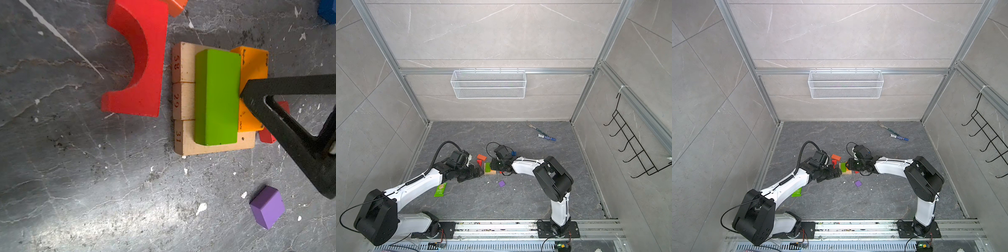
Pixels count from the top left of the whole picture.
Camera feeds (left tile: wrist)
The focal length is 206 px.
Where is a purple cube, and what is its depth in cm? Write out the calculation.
Position in the image: (267, 206)
Edges: (255, 219), (278, 191)
Size in pixels = √((278 - 255)² + (219 - 191)²) = 36 px
Physical size ≈ 3.7 cm
Depth = focal length × physical size / size in pixels = 206 × 3.7 / 36 = 21.2 cm
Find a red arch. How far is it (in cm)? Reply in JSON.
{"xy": [144, 55], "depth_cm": 11.9}
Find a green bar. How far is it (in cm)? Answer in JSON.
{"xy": [216, 97], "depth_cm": 14.2}
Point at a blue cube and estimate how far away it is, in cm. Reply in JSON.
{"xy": [334, 1], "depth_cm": 21.2}
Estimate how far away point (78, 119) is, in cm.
12.9
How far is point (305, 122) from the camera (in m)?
0.243
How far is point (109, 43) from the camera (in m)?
0.131
